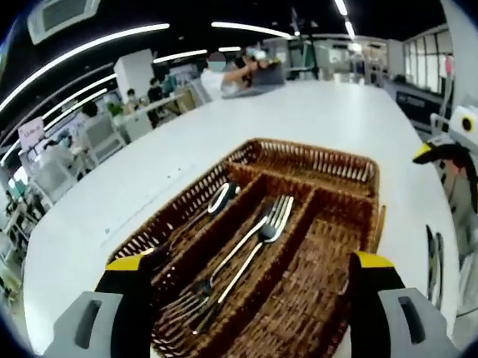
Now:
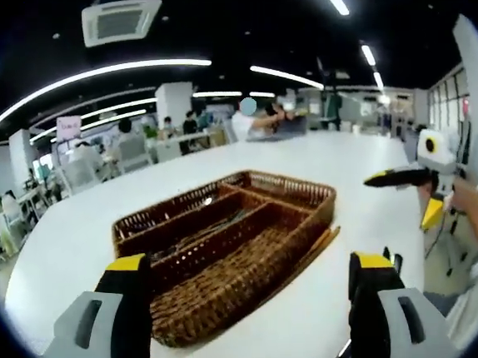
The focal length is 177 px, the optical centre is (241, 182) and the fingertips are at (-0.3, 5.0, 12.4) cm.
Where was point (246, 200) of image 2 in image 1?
[274, 183]
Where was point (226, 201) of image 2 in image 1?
[252, 193]
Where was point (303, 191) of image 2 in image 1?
[336, 164]
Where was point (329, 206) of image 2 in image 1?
[377, 185]
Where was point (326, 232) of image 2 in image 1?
[378, 217]
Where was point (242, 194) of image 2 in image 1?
[269, 177]
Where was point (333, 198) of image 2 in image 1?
[377, 173]
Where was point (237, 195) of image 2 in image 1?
[262, 179]
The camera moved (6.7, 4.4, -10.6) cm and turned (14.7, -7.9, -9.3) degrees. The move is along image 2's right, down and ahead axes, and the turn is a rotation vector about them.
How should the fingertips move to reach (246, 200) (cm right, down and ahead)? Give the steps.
Match in image 1: (274, 183)
Lens distortion: small
Without the rotation = (274, 183) rotated by (-14.7, 7.9, 9.3) degrees = (297, 238)
Shift in x = 297 − 246 = 51 px
Pixels from centre = 297 − 241 = 56 px
Depth = (focal length × move right − pixels from centre × move ahead) / shift = (177 × 6.7 − 56 × (-10.6)) / 51 = (1185.9 − (-593.6)) / 51 = 1779.5 / 51 = 34.9 cm
Right of the camera = (x − centre x) × depth / focal length = (246 − 241) × 34.9 / 177 = 1.0 cm
Down from the camera = (y − centre y) × depth / focal length = (200 − 182) × 34.9 / 177 = 3.5 cm
Offset = (right, down, depth) − fingertips = (1.0, 3.5, 34.9) − (-0.3, 5.0, 12.4) = (1.3, -1.5, 22.5) cm
Between the fingers? no
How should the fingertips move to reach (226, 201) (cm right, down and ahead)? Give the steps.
Match in image 1: (252, 193)
Lens distortion: small
Without the rotation = (252, 193) rotated by (-14.7, 7.9, 9.3) degrees = (272, 245)
Shift in x = 272 − 226 = 46 px
Pixels from centre = 272 − 241 = 31 px
Depth = (focal length × move right − pixels from centre × move ahead) / shift = (177 × 6.7 − 31 × (-10.6)) / 46 = (1185.9 − (-328.6)) / 46 = 1514.5 / 46 = 32.9 cm
Right of the camera ≈ -2.7 cm
Down from the camera ≈ 3.7 cm
Offset = (right, down, depth) − fingertips = (-2.7, 3.7, 32.9) − (-0.3, 5.0, 12.4) = (-2.4, -1.3, 20.5) cm
Between the fingers? no
